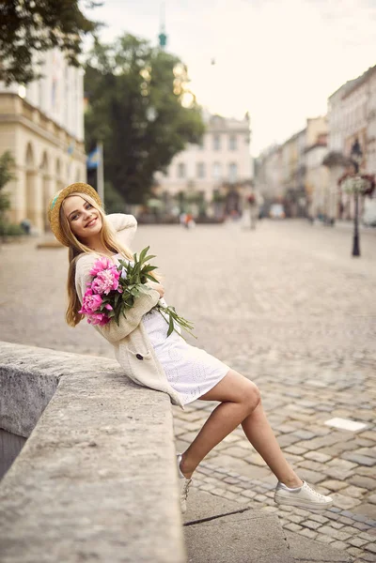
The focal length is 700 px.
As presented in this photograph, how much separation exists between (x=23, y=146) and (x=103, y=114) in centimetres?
2383

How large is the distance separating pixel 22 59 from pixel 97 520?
36.5ft

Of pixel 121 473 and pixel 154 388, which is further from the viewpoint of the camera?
pixel 154 388

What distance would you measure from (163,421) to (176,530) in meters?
0.91

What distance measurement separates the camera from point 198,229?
48531 mm

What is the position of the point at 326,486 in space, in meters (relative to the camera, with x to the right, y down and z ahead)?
(0.78, 1.15, 3.93)

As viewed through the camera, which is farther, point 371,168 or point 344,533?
point 371,168

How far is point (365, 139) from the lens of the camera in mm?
53000

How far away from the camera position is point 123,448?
2172 mm

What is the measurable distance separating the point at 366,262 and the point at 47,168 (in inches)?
888

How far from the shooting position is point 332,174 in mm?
70750

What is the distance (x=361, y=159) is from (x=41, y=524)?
781 inches

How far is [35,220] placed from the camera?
111 ft

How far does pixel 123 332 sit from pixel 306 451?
77.3 inches

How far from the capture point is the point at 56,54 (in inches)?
1491

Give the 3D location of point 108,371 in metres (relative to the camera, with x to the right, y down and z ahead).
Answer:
(-0.38, 0.43, 3.32)

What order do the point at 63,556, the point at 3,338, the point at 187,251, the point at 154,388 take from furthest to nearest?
the point at 187,251 > the point at 3,338 > the point at 154,388 > the point at 63,556

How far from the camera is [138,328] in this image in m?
3.12

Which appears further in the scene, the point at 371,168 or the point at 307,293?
the point at 371,168

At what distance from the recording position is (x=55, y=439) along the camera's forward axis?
2250 mm

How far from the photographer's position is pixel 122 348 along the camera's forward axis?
3133 mm

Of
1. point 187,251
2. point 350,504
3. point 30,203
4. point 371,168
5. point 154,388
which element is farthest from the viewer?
point 371,168

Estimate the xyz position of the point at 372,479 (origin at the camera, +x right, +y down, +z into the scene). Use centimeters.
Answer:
(107, 114, 404)
